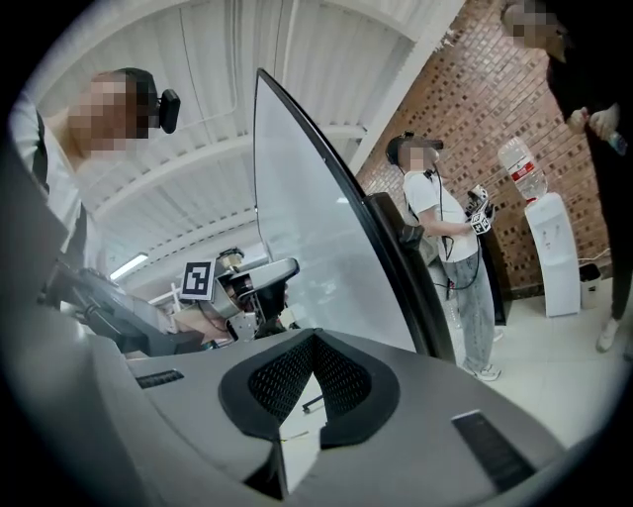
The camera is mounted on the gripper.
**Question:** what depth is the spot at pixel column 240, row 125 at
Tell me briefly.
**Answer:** It's 4.6 feet away.

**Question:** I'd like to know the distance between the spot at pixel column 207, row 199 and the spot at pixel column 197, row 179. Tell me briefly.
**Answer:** 1.6 feet or so.

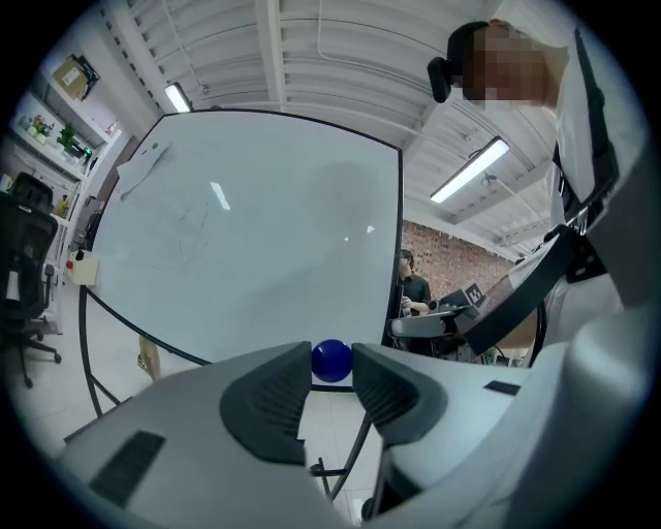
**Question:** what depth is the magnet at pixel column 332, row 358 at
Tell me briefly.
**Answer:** It's 0.3 feet away.

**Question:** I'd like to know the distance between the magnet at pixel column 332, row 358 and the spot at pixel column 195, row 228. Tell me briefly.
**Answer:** 1.7 feet or so.

